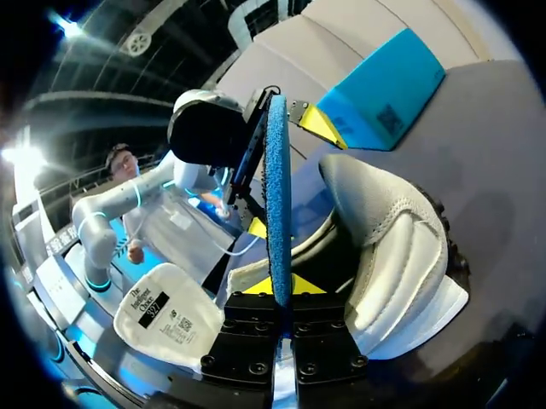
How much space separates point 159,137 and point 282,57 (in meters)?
6.255

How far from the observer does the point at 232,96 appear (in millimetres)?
1553

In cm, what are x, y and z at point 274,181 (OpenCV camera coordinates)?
(-0.4, -1.1, 6.7)

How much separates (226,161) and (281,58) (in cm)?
175.8

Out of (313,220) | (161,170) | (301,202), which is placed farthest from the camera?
(161,170)

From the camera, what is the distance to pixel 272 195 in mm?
68

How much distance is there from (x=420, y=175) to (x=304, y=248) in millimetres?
173

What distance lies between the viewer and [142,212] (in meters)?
0.719

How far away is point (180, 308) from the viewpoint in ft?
0.358

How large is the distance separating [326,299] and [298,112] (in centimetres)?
14.1

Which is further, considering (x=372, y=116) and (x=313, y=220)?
(x=313, y=220)

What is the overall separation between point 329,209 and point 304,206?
127 mm

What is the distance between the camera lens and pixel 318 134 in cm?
12.6

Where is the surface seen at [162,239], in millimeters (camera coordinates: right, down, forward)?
(-661, 164, 797)

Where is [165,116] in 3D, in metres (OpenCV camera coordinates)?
(-4.269, -3.316, 4.697)

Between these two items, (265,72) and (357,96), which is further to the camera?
(265,72)

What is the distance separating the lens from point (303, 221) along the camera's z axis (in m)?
0.389

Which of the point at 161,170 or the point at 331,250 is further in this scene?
the point at 161,170

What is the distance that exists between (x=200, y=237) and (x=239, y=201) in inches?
32.71

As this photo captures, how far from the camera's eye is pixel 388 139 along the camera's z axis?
24.8 centimetres

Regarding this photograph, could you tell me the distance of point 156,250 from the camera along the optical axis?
77.9 cm

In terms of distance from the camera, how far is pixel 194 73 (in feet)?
13.666

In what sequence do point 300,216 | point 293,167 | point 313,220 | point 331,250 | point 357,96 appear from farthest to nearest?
1. point 293,167
2. point 300,216
3. point 313,220
4. point 357,96
5. point 331,250
